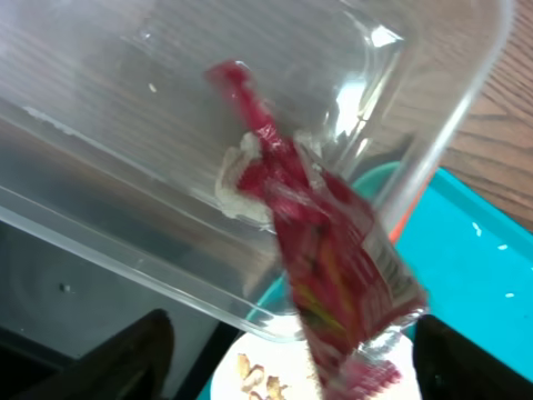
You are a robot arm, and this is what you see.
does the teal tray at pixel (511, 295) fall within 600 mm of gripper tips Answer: Yep
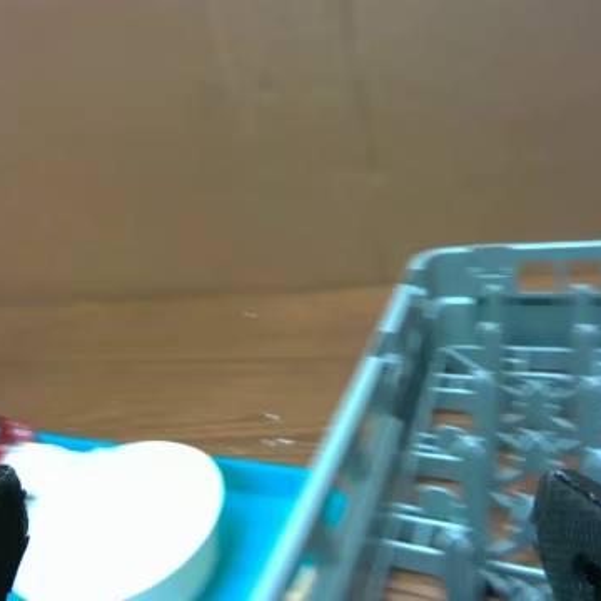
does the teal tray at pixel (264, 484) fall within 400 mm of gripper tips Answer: Yep
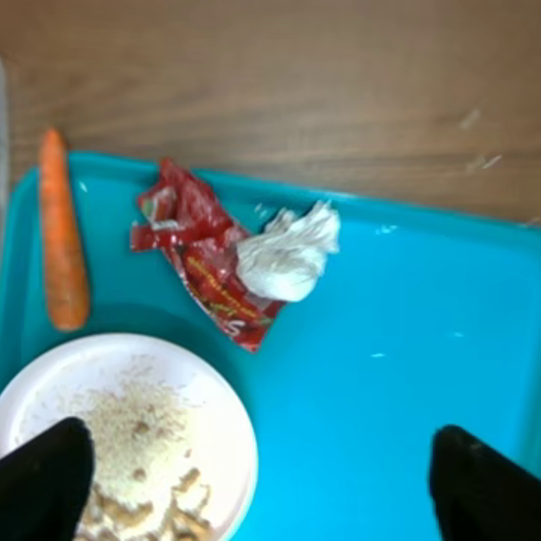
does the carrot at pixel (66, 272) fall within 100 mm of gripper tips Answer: Nope
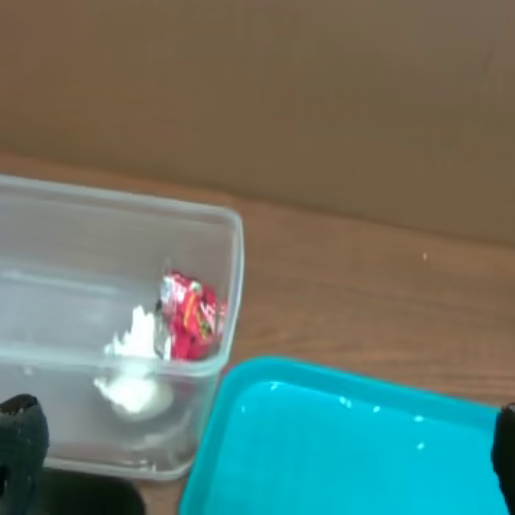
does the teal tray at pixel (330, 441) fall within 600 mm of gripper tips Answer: Yep
